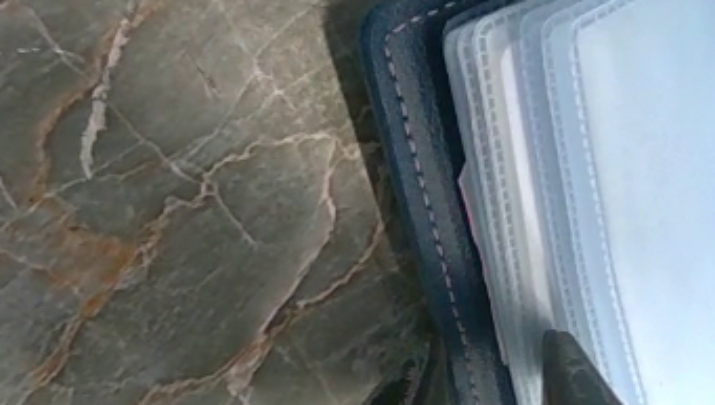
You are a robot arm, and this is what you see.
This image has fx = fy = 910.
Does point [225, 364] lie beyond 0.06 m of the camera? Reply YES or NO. YES
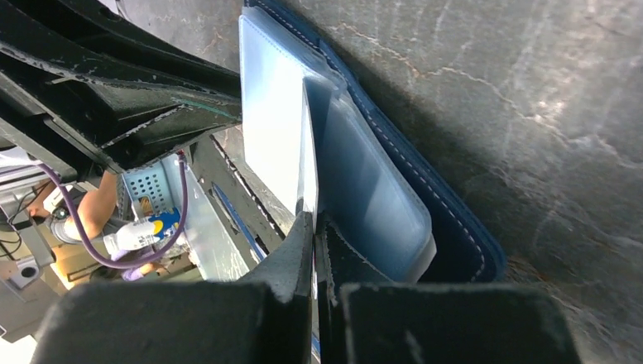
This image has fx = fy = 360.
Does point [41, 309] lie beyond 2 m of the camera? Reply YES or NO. NO
